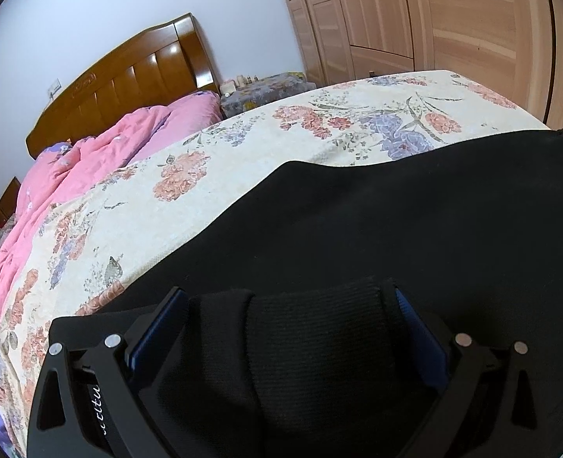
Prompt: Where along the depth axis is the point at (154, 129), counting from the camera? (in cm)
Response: Approximately 93.6 centimetres.

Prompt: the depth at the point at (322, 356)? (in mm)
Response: Around 101 millimetres.

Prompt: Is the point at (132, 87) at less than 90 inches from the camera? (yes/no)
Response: yes

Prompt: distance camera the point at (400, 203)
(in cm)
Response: 15.0 centimetres from the camera.

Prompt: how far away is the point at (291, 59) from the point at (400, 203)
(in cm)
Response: About 171.9 centimetres, straight-line.

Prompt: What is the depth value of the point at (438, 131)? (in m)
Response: The depth is 0.220 metres.

